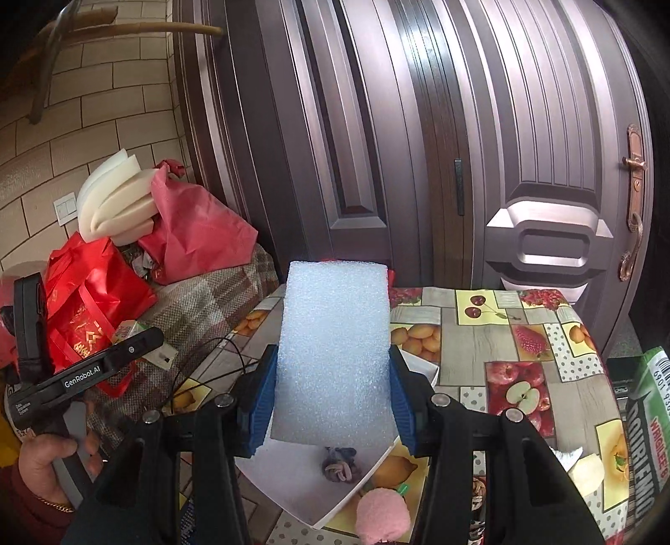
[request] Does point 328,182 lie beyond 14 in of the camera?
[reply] yes
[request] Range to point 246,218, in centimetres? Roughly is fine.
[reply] 84
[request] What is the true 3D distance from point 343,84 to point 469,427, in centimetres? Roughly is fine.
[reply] 88
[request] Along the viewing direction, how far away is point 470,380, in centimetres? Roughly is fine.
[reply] 38
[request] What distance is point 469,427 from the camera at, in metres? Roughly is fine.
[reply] 0.06
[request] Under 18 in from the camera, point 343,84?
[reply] no
